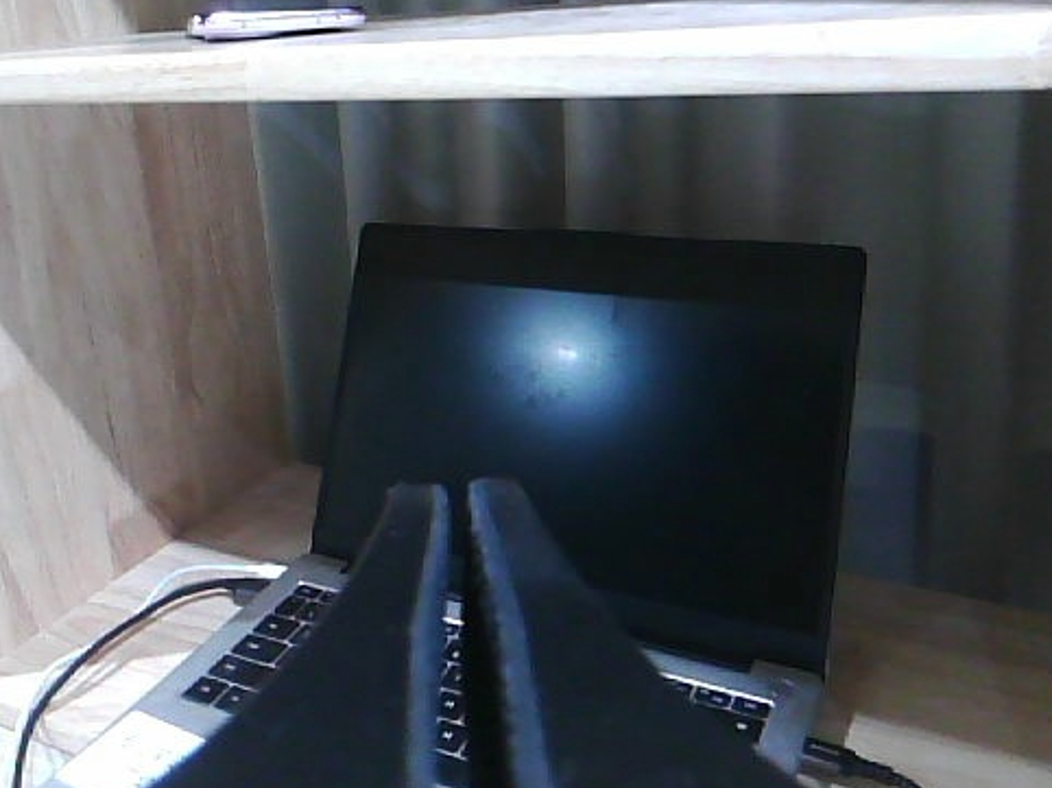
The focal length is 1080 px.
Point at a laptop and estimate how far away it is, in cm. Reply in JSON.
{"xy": [660, 383], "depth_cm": 58.3}
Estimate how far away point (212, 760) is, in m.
0.067
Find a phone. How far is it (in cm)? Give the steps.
Position in the image: (311, 20)
Edges: (186, 27), (363, 21)
Size in pixels = √((363 − 186)² + (27 − 21)²) = 177 px
True size ≈ 7.8 cm
Depth = focal length × true size / size in pixels = 1080 × 7.8 / 177 = 47.6 cm
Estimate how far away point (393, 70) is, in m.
0.346
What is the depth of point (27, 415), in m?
0.627
